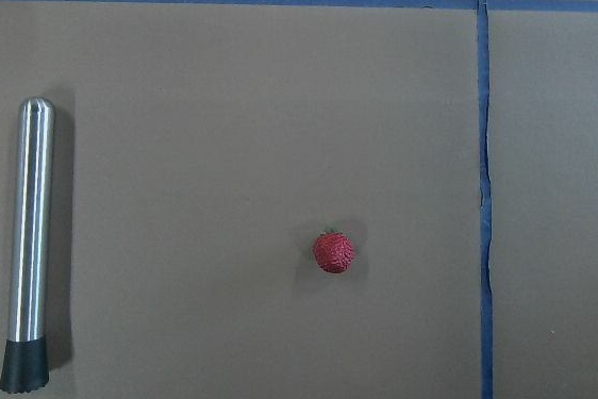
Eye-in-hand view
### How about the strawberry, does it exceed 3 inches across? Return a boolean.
False

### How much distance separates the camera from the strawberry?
14.3 inches

